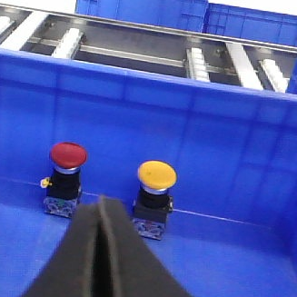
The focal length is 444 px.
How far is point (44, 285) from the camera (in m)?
0.077
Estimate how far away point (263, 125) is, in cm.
43.1
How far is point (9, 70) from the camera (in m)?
0.440
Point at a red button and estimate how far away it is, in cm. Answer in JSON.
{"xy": [68, 157], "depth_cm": 43.3}
